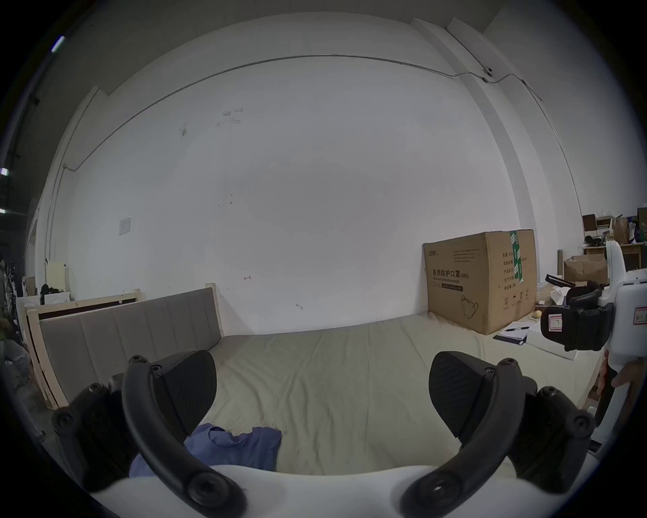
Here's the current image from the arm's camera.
The camera is separated from point [426, 115] by 127 cm.
The camera is separated from point [180, 267] by 121 cm.
The camera is separated from point [466, 229] by 126 cm.
The camera is separated from point [165, 287] by 120 cm.
The camera is separated from point [383, 292] by 125 cm.
